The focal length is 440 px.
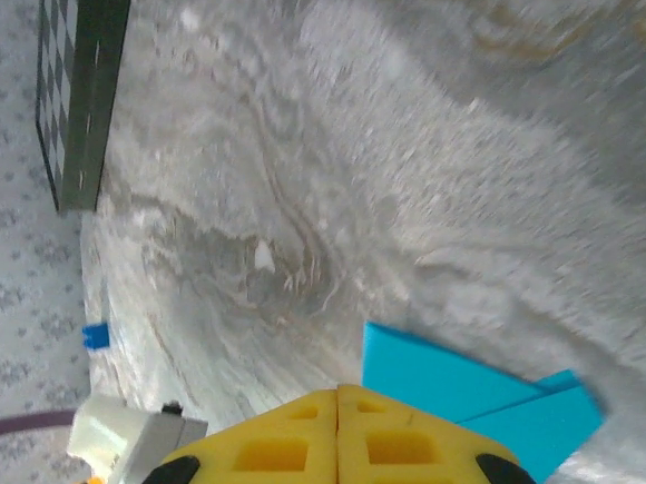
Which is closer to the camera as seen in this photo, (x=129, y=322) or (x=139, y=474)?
(x=139, y=474)

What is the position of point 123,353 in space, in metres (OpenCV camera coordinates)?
(-0.234, 0.131, 0.512)

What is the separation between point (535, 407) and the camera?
5.02 inches

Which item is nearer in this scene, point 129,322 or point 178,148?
point 178,148

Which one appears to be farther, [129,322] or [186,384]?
[129,322]

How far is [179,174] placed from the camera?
0.334 m

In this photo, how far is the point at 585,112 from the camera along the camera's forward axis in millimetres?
113

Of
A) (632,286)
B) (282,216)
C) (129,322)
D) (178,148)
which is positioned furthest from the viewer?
(129,322)

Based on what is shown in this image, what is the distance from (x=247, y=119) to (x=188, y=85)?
89mm

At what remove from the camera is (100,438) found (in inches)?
6.57

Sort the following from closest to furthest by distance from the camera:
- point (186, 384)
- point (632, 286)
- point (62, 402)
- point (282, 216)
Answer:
point (632, 286), point (282, 216), point (186, 384), point (62, 402)

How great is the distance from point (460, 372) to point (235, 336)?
16.9 centimetres

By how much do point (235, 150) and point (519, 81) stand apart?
0.175m

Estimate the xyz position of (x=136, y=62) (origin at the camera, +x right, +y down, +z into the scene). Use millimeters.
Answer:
(-168, -161, 393)

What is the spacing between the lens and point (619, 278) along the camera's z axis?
0.109 meters

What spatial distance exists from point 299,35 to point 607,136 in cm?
14.7

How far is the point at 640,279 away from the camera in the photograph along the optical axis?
0.106 metres

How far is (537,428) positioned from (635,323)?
44mm

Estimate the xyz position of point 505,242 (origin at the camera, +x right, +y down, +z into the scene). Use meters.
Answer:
(0.056, 0.000, 0.133)

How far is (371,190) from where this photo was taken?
177 millimetres

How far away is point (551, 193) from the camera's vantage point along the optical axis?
12.1 cm

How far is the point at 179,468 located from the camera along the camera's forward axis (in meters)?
0.062

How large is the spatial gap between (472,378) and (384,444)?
84mm
